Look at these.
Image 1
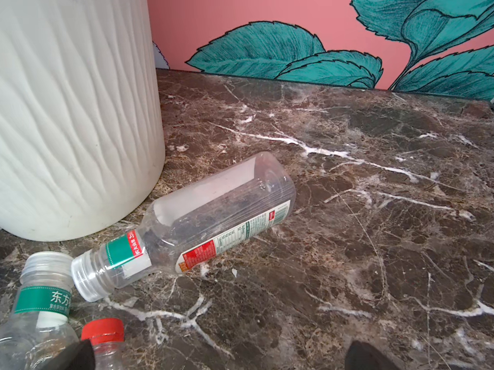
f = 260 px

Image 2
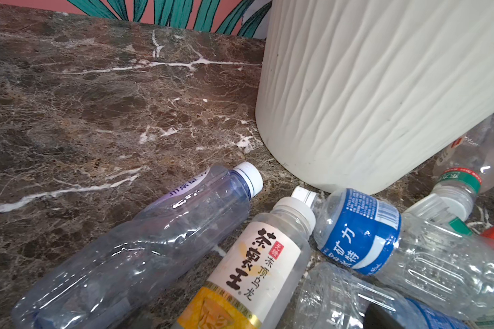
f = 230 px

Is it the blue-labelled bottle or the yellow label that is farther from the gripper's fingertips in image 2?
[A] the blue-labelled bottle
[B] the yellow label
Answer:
[A] the blue-labelled bottle
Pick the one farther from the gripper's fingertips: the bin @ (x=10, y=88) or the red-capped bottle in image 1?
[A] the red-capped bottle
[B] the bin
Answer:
[B] the bin
